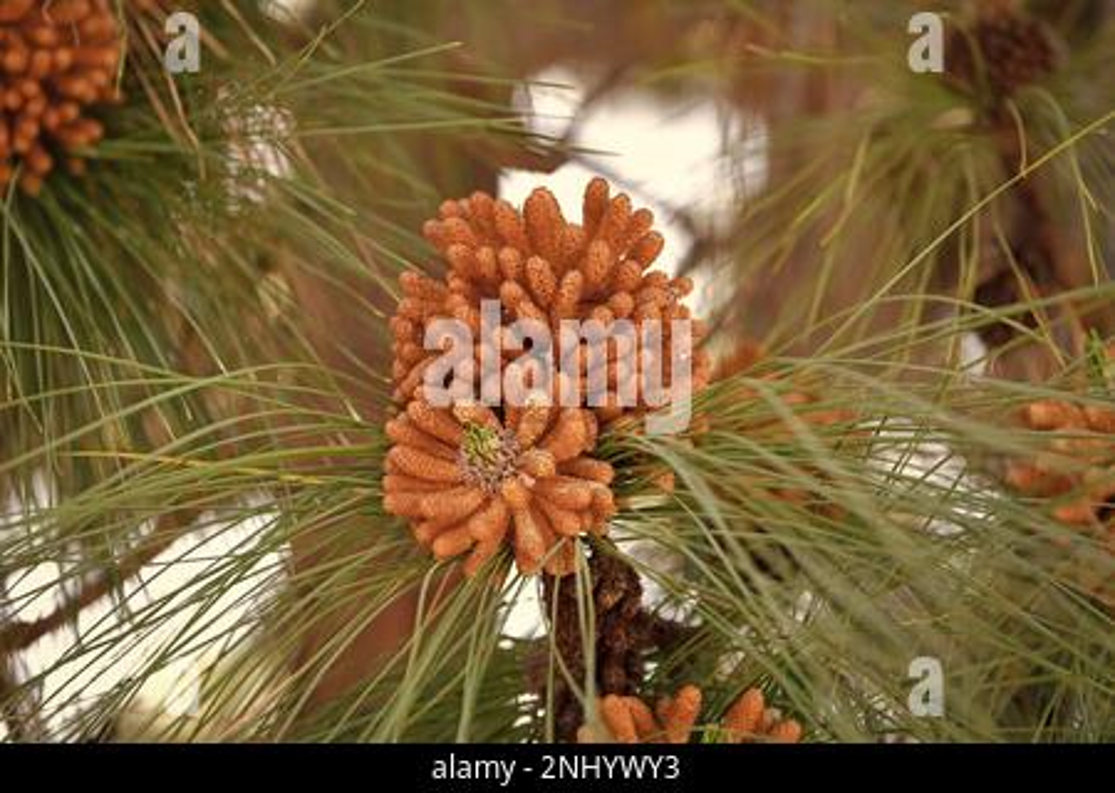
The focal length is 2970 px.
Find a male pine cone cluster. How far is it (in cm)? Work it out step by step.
Location: (543, 437)
Opposite edges: (469, 571), (598, 179)
Apparent span = √((598 - 469)² + (571 - 179)²) = 413 px
Real span ≈ 10.5 cm
Depth = focal length × real span / apparent span = 2970 × 10.5 / 413 = 75.5 cm
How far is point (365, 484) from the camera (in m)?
0.781
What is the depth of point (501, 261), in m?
0.768
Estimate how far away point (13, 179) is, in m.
0.898
